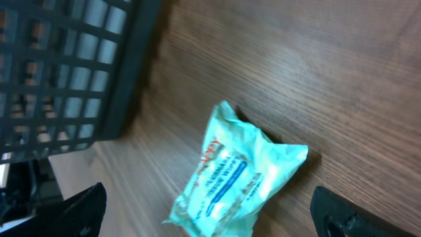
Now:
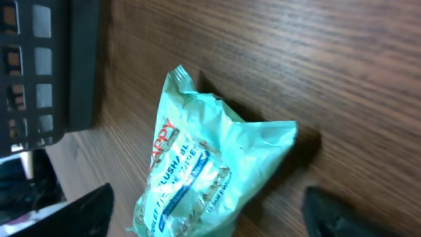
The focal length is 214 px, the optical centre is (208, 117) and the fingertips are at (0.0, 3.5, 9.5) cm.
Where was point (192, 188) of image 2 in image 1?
[234, 186]
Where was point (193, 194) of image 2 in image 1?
[234, 190]
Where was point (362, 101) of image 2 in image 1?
[346, 137]
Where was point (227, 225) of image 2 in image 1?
[256, 213]
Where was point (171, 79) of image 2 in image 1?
[218, 109]
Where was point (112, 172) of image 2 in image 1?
[135, 180]
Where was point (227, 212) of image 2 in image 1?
[260, 202]
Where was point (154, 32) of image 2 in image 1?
[200, 72]
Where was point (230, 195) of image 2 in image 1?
[262, 190]
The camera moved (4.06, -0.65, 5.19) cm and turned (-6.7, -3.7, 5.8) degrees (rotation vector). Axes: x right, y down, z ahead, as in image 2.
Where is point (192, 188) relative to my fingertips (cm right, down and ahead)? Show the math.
Same point in image 1: (234, 186)
Lens distortion: small
Without the rotation = (234, 186) rotated by (6.7, 3.7, -5.8) degrees = (253, 156)
Shift in x = 253 - 192 = 61 px
Pixels from centre = 253 - 208 = 45 px
Depth = (focal length * move right - pixels from centre * move ahead) / shift = (214 * 4.06 - 45 * 5.19) / 61 = (868.84 - 233.55) / 61 = 635.29 / 61 = 10.4 cm
Right of the camera = (x - centre x) * depth / focal length = (192 - 208) * 10.4 / 214 = -0.8 cm
Down from the camera = (y - centre y) * depth / focal length = (188 - 117) * 10.4 / 214 = 3.5 cm
Offset = (right, down, depth) - fingertips = (-0.8, 3.5, 10.4) - (0.0, 3.5, 9.5) = (-0.8, 0.0, 0.9) cm
If I closed now, would that point be between the fingertips? maybe
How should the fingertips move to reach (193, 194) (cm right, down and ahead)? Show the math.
Same point in image 1: (234, 190)
Lens distortion: small
Without the rotation = (234, 190) rotated by (6.7, 3.7, -5.8) degrees = (253, 160)
Shift in x = 253 - 193 = 60 px
Pixels from centre = 253 - 208 = 45 px
Depth = (focal length * move right - pixels from centre * move ahead) / shift = (214 * 4.06 - 45 * 5.19) / 60 = (868.84 - 233.55) / 60 = 635.29 / 60 = 10.6 cm
Right of the camera = (x - centre x) * depth / focal length = (193 - 208) * 10.6 / 214 = -0.7 cm
Down from the camera = (y - centre y) * depth / focal length = (194 - 117) * 10.6 / 214 = 3.8 cm
Offset = (right, down, depth) - fingertips = (-0.7, 3.8, 10.6) - (0.0, 3.5, 9.5) = (-0.7, 0.3, 1.1) cm
If I closed now, would that point be between the fingertips? maybe
